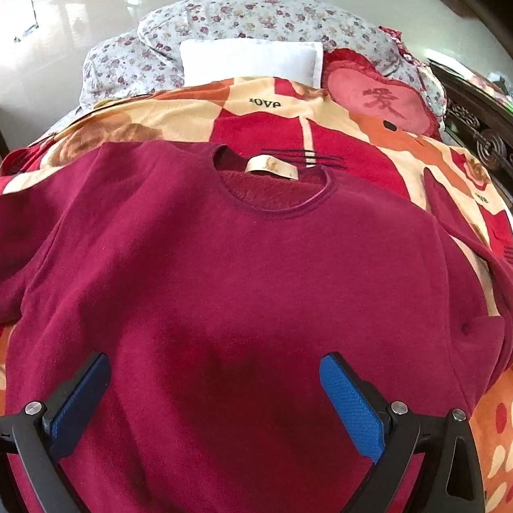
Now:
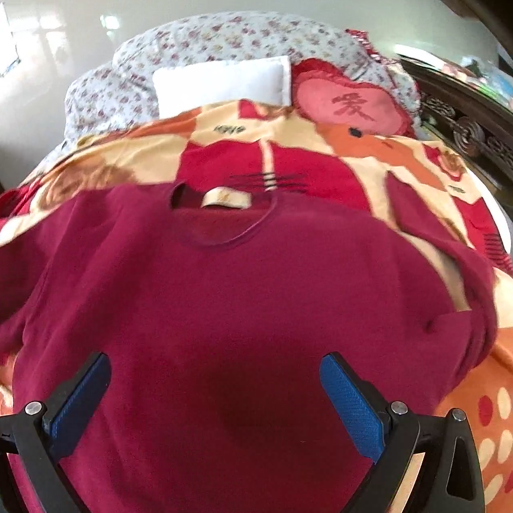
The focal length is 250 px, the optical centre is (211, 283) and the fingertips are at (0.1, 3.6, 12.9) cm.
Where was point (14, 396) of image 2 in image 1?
[8, 377]
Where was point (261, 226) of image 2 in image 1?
[321, 199]
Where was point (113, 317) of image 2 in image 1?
[139, 287]
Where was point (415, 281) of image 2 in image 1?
[456, 280]
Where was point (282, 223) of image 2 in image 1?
[341, 199]
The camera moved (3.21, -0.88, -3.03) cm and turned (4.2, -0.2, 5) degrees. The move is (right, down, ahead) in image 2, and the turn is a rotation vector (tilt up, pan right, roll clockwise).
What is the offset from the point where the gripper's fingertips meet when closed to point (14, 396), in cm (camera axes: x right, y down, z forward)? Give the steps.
In image 1: (8, 377)
Lens distortion: too large to triangulate
Estimated depth ≈ 15.8 cm
Right of the camera ≈ -18.2 cm
Down from the camera ≈ 10.4 cm
From the fingertips = (right, down, depth) - fingertips = (-18.2, 10.4, 15.8) - (0.1, 3.6, 12.9) = (-18.3, 6.8, 2.9) cm
Between the fingers? no
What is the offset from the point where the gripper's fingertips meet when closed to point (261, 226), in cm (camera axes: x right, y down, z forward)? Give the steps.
In image 1: (321, 199)
Lens distortion: too large to triangulate
Estimated depth ≈ 19.0 cm
Right of the camera ≈ 3.9 cm
Down from the camera ≈ -4.5 cm
From the fingertips = (right, down, depth) - fingertips = (3.9, -4.5, 19.0) - (0.1, 3.6, 12.9) = (3.8, -8.1, 6.1) cm
Between the fingers? no
